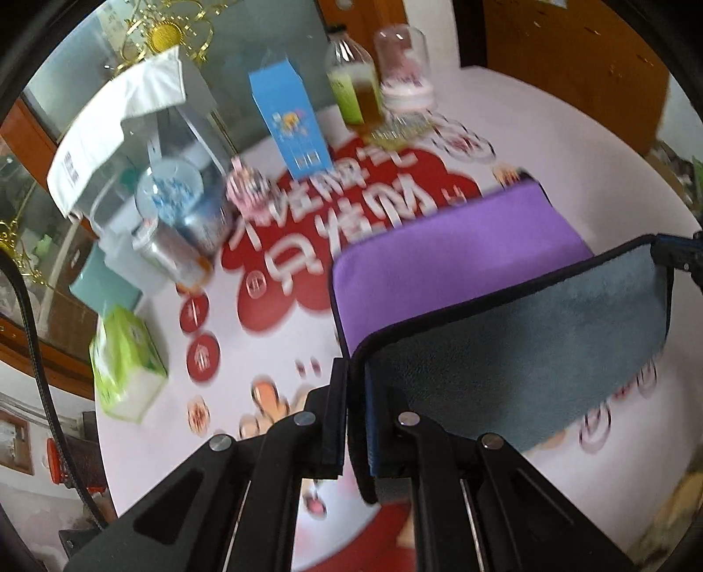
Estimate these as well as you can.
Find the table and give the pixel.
x=549, y=141
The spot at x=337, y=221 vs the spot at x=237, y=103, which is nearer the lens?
In the comparison between the spot at x=337, y=221 and the spot at x=237, y=103, the closer to the camera is the spot at x=337, y=221.
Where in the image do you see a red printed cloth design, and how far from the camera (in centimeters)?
x=352, y=229, 29.9 cm
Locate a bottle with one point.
x=354, y=84
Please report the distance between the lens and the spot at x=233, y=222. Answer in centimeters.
In camera coordinates, the spot at x=233, y=222 has a depth of 36.4 cm.
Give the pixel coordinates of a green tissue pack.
x=128, y=365
